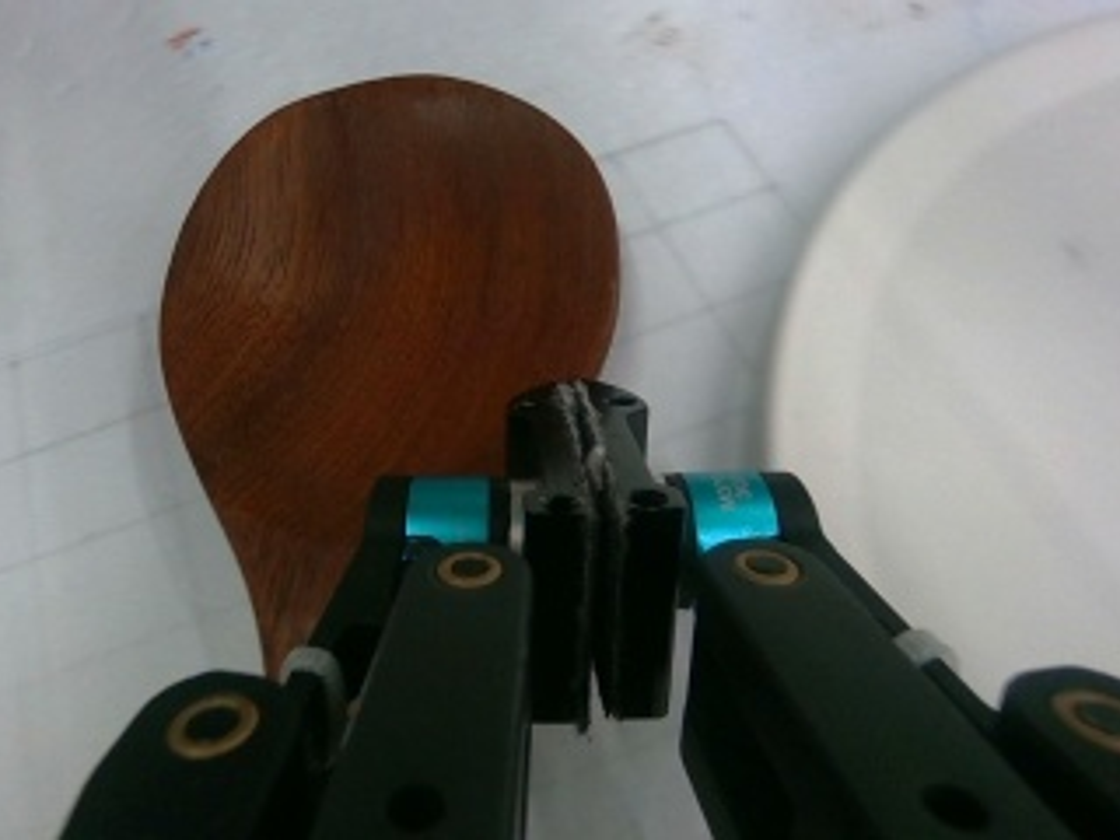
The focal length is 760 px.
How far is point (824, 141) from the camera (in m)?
0.148
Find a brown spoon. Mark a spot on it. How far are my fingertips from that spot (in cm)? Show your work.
Where the fingertips would meet: pixel (551, 462), depth ≈ 11.2 cm
Brown spoon: pixel (393, 278), depth ≈ 11.7 cm
Ahead = object depth − fingertip depth = 11.7 − 11.2 = 0.5 cm
Right of the fingertips ≈ -2.4 cm
Down from the fingertips ≈ -2.8 cm
Total distance = √(ahead² + right² + down²) = √(0.5² + (-2.4)² + (-2.8)²) = 3.7 cm
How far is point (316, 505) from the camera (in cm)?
10.0
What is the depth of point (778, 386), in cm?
11.1
